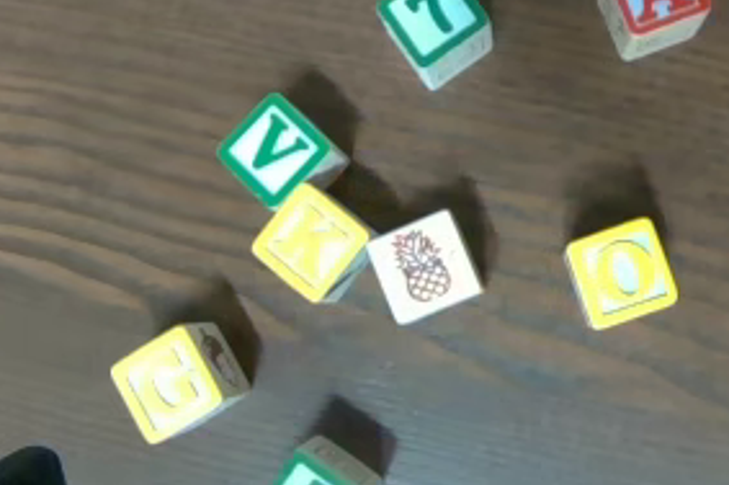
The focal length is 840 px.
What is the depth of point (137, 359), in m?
0.282
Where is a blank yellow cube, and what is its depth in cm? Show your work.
Location: (181, 380)
Opposite edges: (130, 407), (228, 351)
Size in the image = sqrt((228 - 130)^2 + (407 - 351)^2) = 113 px
Physical size: about 3.7 cm
Distance = focal length * physical size / size in the image = 840 * 3.7 / 113 = 27.5 cm
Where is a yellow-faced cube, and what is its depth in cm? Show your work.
Location: (616, 261)
Opposite edges: (575, 289), (665, 259)
Size in the image = sqrt((665 - 575)^2 + (289 - 259)^2) = 95 px
Physical size: about 3.1 cm
Distance = focal length * physical size / size in the image = 840 * 3.1 / 95 = 27.4 cm
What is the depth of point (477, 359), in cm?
30.4
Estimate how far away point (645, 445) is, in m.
0.296
